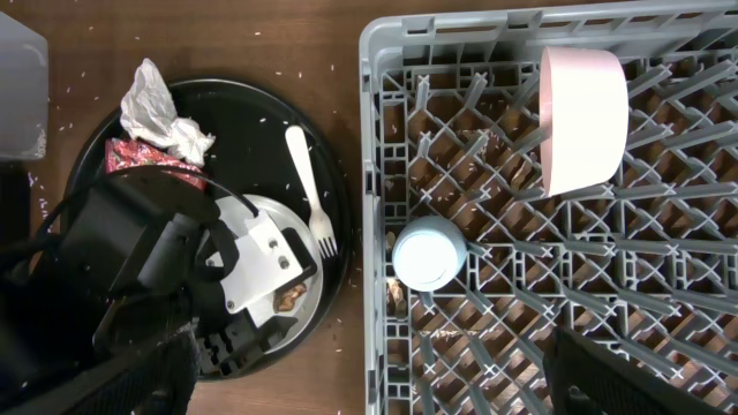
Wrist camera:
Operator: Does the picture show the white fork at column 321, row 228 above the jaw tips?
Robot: yes
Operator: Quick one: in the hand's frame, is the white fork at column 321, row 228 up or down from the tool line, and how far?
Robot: down by 0.13 meters
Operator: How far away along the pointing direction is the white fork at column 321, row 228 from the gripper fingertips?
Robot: about 0.31 meters
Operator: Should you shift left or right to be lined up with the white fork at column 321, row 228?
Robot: left
